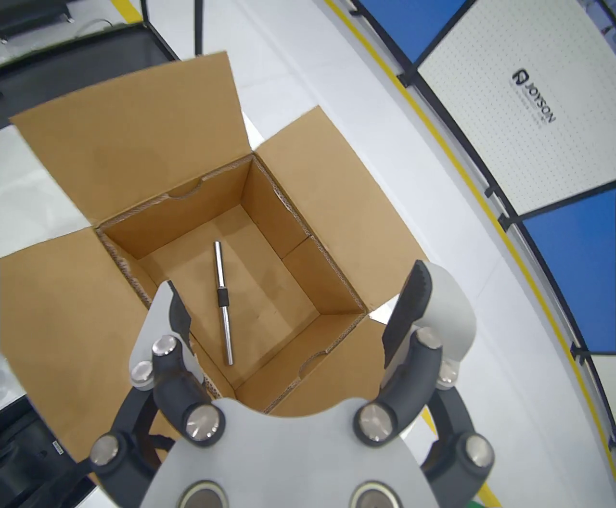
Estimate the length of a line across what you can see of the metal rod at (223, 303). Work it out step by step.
Actual size ≈ 22.0 cm
Endpoints: (216, 241), (231, 365)
Size in the image = √((231 − 216)² + (365 − 241)²) = 125 px
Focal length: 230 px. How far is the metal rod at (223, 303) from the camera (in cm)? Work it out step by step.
Distance from the camera = focal length × actual size ÷ size in the image = 230 × 22.0 ÷ 125 = 40.5 cm
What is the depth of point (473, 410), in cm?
134.3
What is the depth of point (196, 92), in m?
0.255
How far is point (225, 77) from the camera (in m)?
0.269
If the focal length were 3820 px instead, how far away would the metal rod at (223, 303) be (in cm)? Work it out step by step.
Distance from the camera = focal length × actual size ÷ size in the image = 3820 × 22.0 ÷ 125 = 672.3 cm
